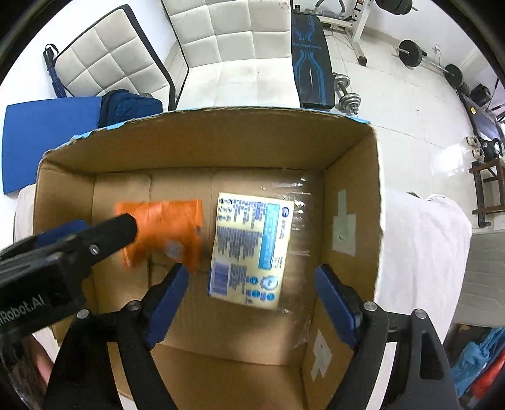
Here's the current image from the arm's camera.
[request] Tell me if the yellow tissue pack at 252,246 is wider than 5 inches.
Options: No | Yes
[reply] No
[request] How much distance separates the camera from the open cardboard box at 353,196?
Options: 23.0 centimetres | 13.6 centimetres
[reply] 13.6 centimetres
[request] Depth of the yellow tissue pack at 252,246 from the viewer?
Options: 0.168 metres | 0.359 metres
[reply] 0.168 metres
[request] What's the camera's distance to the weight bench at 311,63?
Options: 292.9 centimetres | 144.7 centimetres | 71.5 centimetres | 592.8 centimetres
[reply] 71.5 centimetres
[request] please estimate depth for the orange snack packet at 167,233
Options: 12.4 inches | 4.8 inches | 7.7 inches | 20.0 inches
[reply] 7.7 inches
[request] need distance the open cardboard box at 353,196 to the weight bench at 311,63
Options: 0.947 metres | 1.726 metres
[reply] 0.947 metres
